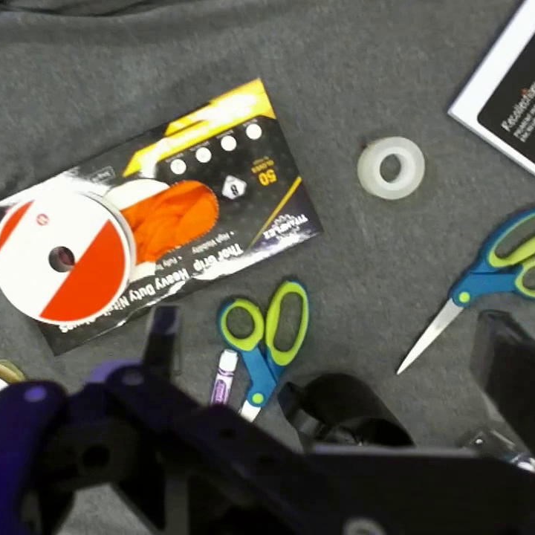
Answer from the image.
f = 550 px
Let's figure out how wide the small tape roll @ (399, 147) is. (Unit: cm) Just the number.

5.8

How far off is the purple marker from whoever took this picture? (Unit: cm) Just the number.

50.8

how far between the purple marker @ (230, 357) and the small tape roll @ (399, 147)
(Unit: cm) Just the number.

24.1

